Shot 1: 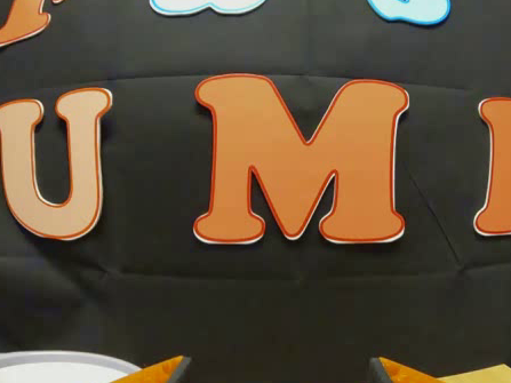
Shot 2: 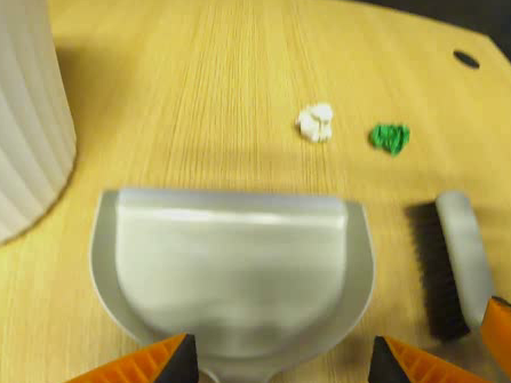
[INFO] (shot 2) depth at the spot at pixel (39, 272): 0.208m
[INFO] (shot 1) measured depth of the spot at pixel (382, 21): 0.612m
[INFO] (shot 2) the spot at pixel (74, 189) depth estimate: 0.250m
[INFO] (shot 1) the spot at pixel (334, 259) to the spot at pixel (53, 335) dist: 0.664m
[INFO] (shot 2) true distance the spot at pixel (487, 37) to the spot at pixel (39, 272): 0.801m
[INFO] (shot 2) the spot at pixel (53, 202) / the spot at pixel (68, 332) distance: 0.104m
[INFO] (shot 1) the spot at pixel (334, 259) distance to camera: 0.637m
